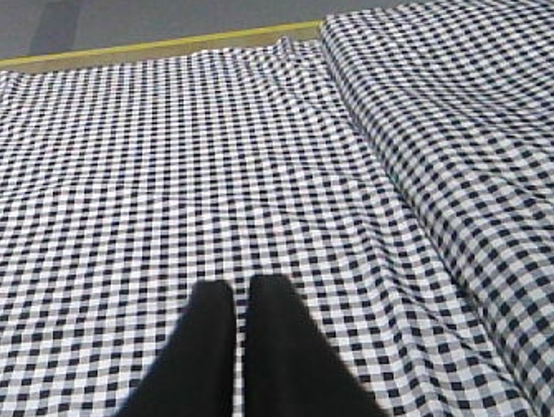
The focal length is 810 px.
Comparing how far the spot at pixel (157, 9) and the spot at pixel (377, 75) are from the camera, the farther is the spot at pixel (157, 9).
Comparing how far the spot at pixel (53, 47) and the spot at pixel (17, 0) are from the camera, the farther is the spot at pixel (17, 0).
Comparing how far the spot at pixel (139, 345) and the spot at pixel (129, 227) are from the camera, the farther is the spot at pixel (129, 227).
